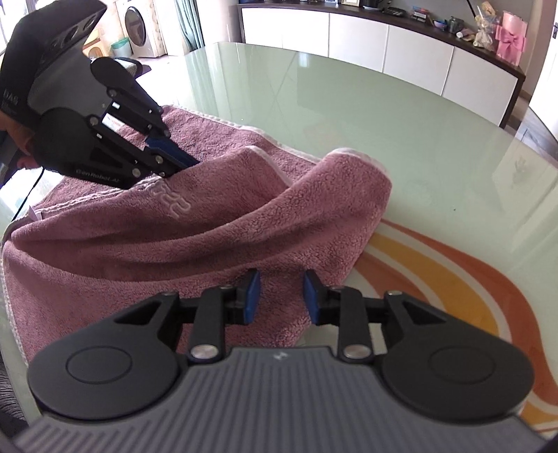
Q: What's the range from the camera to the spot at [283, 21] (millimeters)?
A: Around 1361 mm
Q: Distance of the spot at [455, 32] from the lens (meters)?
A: Around 0.909 m
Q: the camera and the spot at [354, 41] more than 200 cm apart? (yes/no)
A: No
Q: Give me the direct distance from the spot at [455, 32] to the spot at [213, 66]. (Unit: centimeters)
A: Around 141.1 cm
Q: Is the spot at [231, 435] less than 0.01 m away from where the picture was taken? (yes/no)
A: No
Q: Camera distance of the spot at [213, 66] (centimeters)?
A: Around 41.5 cm
